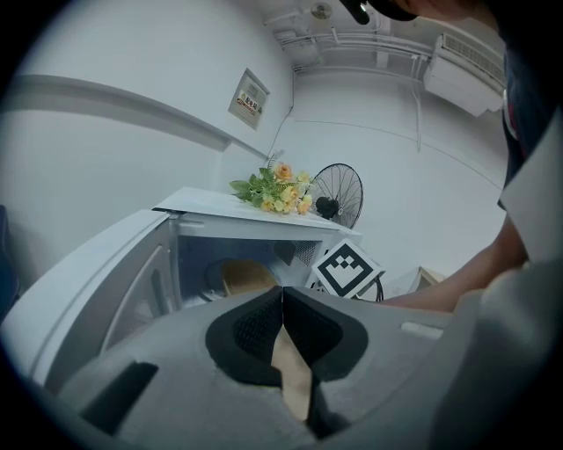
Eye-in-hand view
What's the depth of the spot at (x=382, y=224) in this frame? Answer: Approximately 130.7 centimeters
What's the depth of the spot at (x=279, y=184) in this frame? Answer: Approximately 26.4 centimeters
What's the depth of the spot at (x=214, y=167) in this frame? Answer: Approximately 122.2 centimeters
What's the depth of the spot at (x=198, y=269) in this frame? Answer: Approximately 32.3 centimeters
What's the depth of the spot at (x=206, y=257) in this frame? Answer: Approximately 36.9 centimeters
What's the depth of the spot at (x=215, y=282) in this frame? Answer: Approximately 31.9 centimeters
